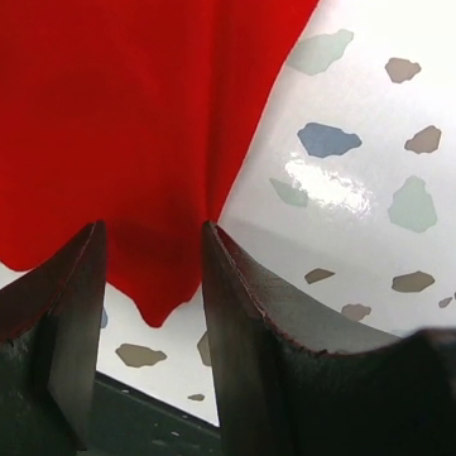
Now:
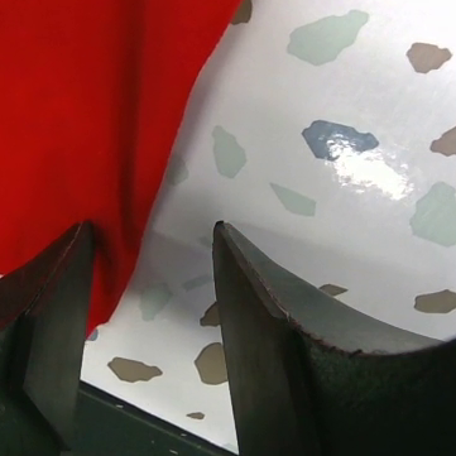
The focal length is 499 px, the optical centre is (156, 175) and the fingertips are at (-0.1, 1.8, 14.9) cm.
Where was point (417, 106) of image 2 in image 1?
[394, 111]
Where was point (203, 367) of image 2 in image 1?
[204, 350]
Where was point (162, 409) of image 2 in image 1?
[165, 393]
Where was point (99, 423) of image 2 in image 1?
[107, 409]
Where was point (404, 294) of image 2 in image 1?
[383, 276]
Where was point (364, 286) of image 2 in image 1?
[349, 269]
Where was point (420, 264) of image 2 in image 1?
[396, 249]
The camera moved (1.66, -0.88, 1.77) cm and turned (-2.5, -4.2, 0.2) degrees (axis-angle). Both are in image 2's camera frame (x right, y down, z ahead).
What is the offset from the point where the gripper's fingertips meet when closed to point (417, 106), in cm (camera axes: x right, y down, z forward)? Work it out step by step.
Match in image 1: (394, 111)
Lens distortion: small
Corrected for the turn = (394, 111) rotated by (2.5, 4.2, -0.2) degrees = (442, 85)
Shift in x = 442 − 417 = 25 px
Pixels from centre = 442 − 156 = 286 px
Depth = (focal length × move right − pixels from centre × move ahead) / shift = (499 × 1.66 − 286 × 1.77) / 25 = (828.34 − 506.22) / 25 = 322.12 / 25 = 12.9 cm
Right of the camera = (x − centre x) × depth / focal length = (417 − 156) × 12.9 / 499 = 6.7 cm
Down from the camera = (y − centre y) × depth / focal length = (106 − 175) × 12.9 / 499 = -1.8 cm
Offset = (right, down, depth) − fingertips = (6.7, -1.8, 12.9) − (-0.1, 1.8, 14.9) = (6.8, -3.6, -2.0) cm
Between the fingers? no
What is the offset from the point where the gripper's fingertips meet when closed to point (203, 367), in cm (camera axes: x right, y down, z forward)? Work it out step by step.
Match in image 1: (204, 350)
Lens distortion: small
Corrected for the turn = (204, 350) rotated by (2.5, 4.2, -0.2) degrees = (241, 327)
Shift in y = 327 − 367 = -40 px
Pixels from centre = 327 − 175 = 152 px
Depth = (focal length × move down − pixels from centre × move ahead) / shift = (499 × (-0.88) − 152 × 1.77) / (-40) = (-439.12 − 269.04) / (-40) = -708.16 / (-40) = 17.7 cm
Right of the camera = (x − centre x) × depth / focal length = (203 − 156) × 17.7 / 499 = 1.7 cm
Down from the camera = (y − centre y) × depth / focal length = (367 − 175) × 17.7 / 499 = 6.8 cm
Offset = (right, down, depth) − fingertips = (1.7, 6.8, 17.7) − (-0.1, 1.8, 14.9) = (1.8, 5.0, 2.8) cm
Between the fingers? no
